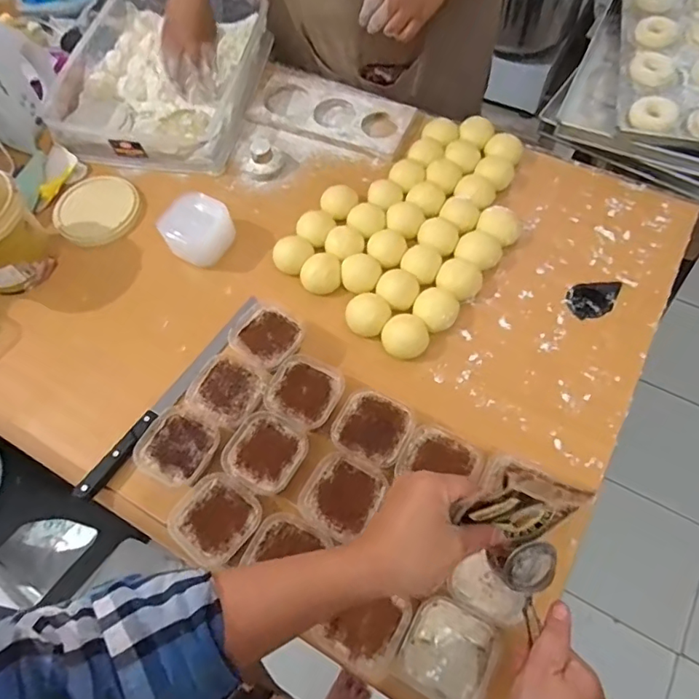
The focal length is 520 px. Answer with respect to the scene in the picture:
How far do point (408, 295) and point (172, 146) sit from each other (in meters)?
0.447

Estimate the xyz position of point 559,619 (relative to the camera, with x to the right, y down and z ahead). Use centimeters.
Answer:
(15.8, 20.3, 39.4)

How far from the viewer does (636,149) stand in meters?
0.764

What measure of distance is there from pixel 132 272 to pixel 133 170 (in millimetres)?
192

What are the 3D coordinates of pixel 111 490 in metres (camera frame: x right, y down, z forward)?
(-0.269, 0.159, 0.592)

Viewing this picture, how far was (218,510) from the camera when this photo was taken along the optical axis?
21.13 inches

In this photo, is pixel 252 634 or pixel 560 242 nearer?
pixel 252 634

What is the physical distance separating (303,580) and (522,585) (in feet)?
0.585

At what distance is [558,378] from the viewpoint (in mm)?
625

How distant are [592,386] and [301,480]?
1.166ft

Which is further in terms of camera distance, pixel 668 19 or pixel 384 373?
pixel 668 19

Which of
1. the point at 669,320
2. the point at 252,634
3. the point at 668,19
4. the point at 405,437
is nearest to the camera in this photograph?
the point at 252,634

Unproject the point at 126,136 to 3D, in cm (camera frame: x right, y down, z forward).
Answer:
(-35.1, -33.5, 82.7)

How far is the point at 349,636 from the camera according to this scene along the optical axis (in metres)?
0.475

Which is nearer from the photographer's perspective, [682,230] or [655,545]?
[682,230]

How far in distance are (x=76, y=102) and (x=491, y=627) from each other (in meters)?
0.968

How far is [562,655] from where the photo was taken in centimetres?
37.8

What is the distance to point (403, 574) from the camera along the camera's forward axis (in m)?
0.344

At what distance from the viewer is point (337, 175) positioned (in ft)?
2.560

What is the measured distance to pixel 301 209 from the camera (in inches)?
29.61

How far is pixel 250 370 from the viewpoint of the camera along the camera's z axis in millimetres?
607

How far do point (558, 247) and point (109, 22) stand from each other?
88.2 cm

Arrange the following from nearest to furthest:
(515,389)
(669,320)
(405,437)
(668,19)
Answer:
1. (405,437)
2. (515,389)
3. (668,19)
4. (669,320)
